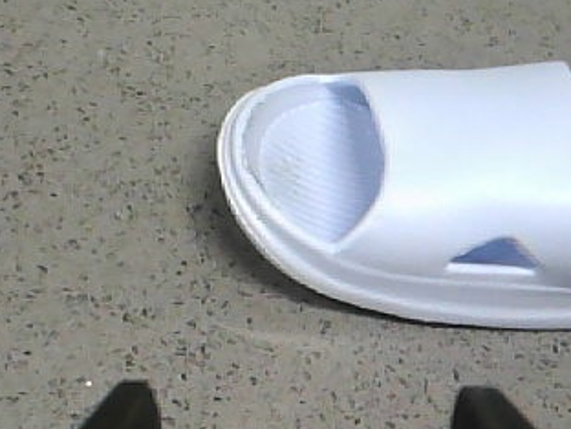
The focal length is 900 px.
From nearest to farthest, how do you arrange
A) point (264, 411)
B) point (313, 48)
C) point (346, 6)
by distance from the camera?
1. point (264, 411)
2. point (313, 48)
3. point (346, 6)

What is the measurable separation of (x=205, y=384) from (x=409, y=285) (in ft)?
0.228

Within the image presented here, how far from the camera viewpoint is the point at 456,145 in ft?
0.940

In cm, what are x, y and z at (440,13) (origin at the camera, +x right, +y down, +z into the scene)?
(7.2, -9.3, 41.6)

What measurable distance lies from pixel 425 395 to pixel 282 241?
6.7cm

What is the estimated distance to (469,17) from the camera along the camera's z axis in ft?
1.381

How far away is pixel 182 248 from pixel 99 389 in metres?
0.056

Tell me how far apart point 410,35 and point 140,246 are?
0.176 metres

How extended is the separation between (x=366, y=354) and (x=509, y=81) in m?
0.109

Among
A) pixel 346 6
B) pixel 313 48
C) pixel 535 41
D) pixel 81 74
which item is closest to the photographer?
pixel 81 74

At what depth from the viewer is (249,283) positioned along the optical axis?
0.948ft

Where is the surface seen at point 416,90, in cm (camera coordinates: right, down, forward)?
(4.5, -4.2, 30.6)

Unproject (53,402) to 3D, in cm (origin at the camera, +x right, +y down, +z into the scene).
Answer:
(-6.2, 5.0, 24.6)

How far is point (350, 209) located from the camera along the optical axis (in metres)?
0.286

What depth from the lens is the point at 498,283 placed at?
0.941 feet

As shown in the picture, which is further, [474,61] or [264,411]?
[474,61]

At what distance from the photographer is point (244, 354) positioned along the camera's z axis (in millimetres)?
273

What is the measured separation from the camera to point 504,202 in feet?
0.897

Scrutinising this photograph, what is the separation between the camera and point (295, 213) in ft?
0.911

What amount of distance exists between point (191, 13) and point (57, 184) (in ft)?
0.349

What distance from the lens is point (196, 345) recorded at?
270 millimetres

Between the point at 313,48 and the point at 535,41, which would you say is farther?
the point at 535,41

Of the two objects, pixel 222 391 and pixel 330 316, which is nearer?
pixel 222 391
